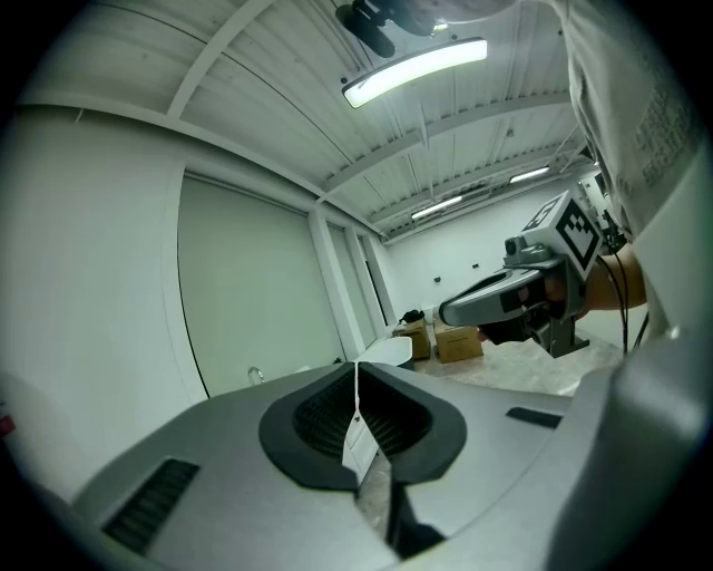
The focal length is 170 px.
depth at the surface at [429, 178]: 251 cm
distance camera to the surface at [465, 224]: 424 cm
the surface at [420, 346] z distance from camera: 242 cm
